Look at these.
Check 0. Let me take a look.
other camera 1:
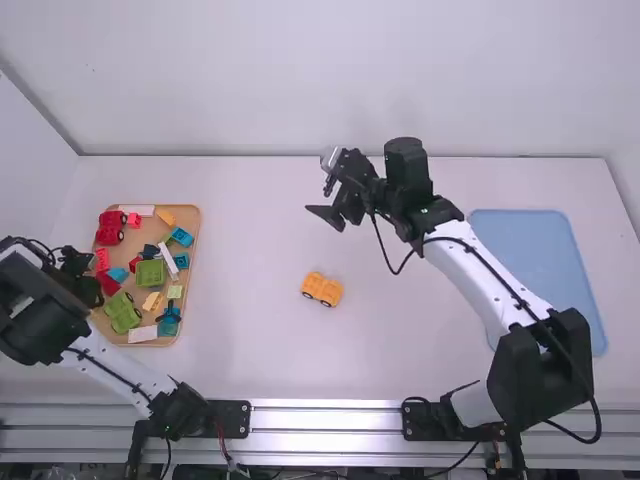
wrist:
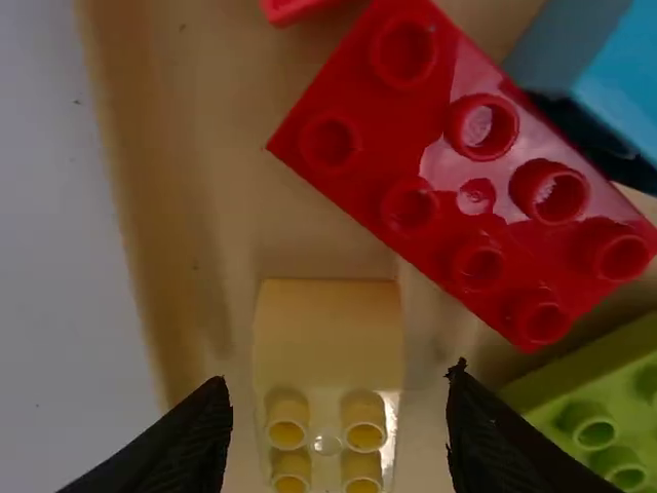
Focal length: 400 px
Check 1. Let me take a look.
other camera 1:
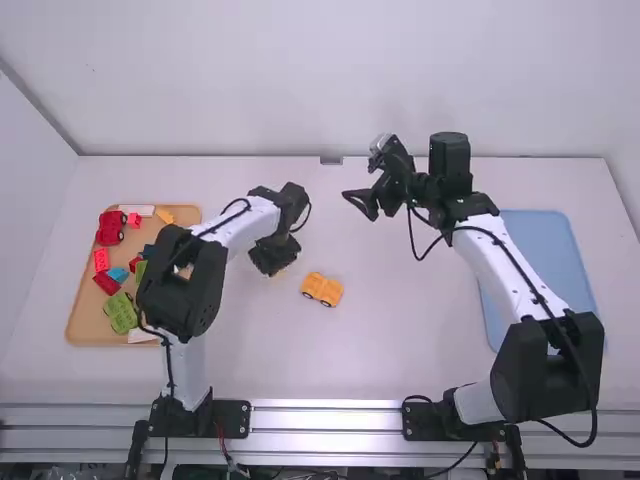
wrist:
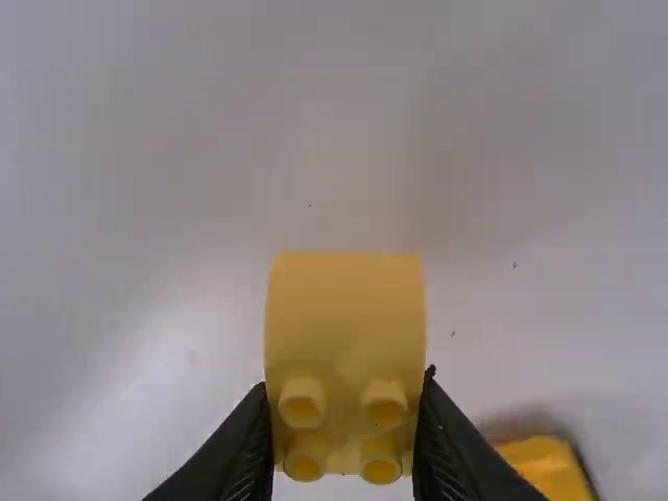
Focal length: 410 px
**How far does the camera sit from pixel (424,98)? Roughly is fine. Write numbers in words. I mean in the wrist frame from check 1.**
one hundred ten millimetres

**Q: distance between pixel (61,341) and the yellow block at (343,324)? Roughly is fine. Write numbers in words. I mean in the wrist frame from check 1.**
one hundred forty-four millimetres

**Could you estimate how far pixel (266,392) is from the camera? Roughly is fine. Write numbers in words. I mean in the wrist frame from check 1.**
eighty-four millimetres

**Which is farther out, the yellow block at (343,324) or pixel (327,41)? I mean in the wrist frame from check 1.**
pixel (327,41)

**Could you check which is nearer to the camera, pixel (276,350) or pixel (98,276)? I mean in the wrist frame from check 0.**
pixel (276,350)

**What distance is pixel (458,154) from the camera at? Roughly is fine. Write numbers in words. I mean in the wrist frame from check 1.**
one hundred fifteen millimetres

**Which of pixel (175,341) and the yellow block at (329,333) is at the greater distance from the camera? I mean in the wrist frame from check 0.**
pixel (175,341)

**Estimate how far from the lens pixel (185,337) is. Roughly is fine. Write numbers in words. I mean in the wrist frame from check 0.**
one hundred seven millimetres

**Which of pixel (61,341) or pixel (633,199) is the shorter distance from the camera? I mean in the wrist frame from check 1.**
pixel (633,199)

